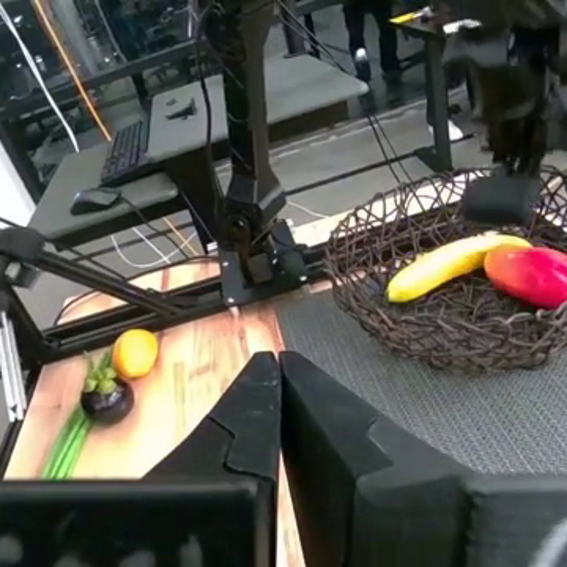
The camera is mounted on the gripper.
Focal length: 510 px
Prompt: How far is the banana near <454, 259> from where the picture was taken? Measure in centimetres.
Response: 61.2 cm

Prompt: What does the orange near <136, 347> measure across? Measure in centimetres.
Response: 5.8 cm

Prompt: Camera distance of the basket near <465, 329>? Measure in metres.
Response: 0.439 m

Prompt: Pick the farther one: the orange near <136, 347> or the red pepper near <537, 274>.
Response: the orange

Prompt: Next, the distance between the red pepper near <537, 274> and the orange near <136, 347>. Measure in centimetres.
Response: 47.6 cm

